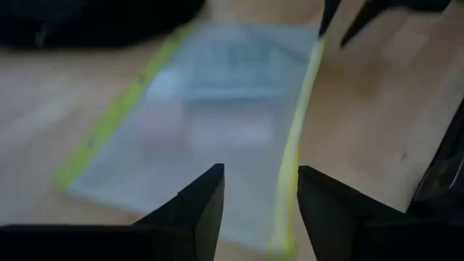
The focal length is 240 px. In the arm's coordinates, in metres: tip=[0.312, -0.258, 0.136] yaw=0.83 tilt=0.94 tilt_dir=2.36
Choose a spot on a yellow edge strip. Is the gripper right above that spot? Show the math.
Yellow edge strip: pixel (294, 145)
Spot straight below the gripper: (235, 232)
Gap right in the image ≈ 0.069 m
Gap up in the image ≈ 0.097 m
Image right, in the arm's axes = (cos(yaw), sin(yaw)) = (cos(0.83), sin(0.83)) = (0.675, 0.738)
Image up, in the arm's axes = (-sin(yaw), cos(yaw)) = (-0.738, 0.675)
Move = gap right · image right + gap up · image up = 0.069 · (0.675, 0.738) + 0.097 · (-0.738, 0.675) = (-0.025, 0.116) m
New position = tip + move = (0.312, -0.258) + (-0.025, 0.116) = (0.287, -0.142) m
Length of the move = √((-0.025)² + 0.116²) = 0.119 m
Lined up (within 0.02 m)? 0.119 ≥ 0.02, so no
